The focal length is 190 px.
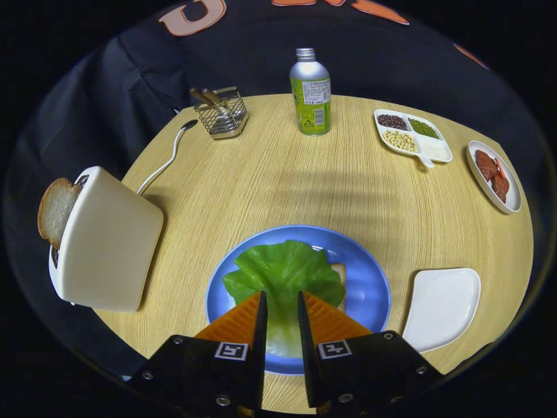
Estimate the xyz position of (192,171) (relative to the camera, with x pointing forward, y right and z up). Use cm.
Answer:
(35.4, -17.5, 8.9)

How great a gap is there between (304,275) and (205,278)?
14.5 centimetres

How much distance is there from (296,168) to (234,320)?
0.267 m

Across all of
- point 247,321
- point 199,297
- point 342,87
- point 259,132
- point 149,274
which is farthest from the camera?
point 342,87

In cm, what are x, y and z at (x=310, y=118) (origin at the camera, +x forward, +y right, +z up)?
(29.4, 5.4, 18.2)

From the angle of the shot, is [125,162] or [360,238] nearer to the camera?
[360,238]

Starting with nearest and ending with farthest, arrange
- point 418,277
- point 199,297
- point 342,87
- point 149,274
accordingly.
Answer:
point 418,277
point 199,297
point 149,274
point 342,87

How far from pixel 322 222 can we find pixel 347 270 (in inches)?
3.25

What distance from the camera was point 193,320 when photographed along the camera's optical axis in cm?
20.3

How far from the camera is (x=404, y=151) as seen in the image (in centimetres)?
25.9

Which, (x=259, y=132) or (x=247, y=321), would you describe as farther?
(x=259, y=132)

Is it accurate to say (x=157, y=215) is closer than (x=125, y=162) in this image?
Yes

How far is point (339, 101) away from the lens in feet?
1.317

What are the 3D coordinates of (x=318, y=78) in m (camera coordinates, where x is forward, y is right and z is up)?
(0.217, 0.059, 0.226)

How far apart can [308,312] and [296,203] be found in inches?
7.41

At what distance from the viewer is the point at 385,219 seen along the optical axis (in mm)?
233

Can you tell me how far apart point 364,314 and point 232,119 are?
0.433 metres

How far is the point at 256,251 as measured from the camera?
0.679 ft

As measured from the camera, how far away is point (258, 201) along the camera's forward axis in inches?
11.22

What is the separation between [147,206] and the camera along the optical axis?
0.248 meters

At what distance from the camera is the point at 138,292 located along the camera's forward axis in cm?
21.4

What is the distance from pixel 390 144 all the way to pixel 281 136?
0.210m

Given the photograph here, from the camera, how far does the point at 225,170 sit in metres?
0.335
